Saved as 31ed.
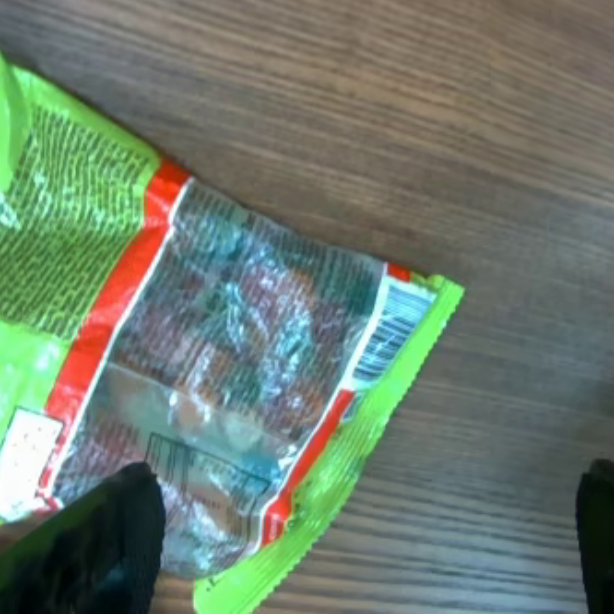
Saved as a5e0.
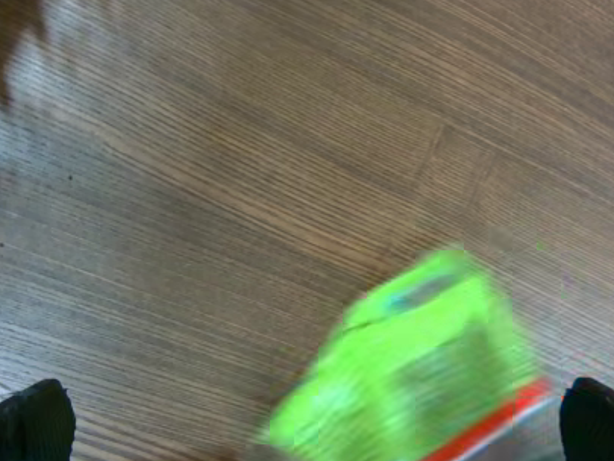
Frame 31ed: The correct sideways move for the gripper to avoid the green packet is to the right.
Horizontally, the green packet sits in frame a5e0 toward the right.
